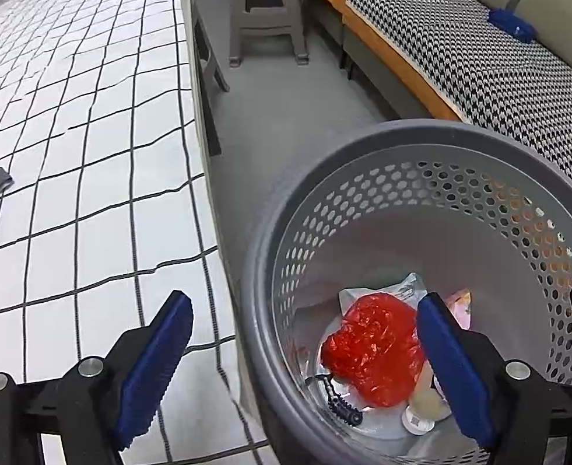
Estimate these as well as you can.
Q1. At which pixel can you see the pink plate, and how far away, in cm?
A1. not in view

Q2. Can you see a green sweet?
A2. no

Q3. Locate the table with one point.
A3. [72, 104]

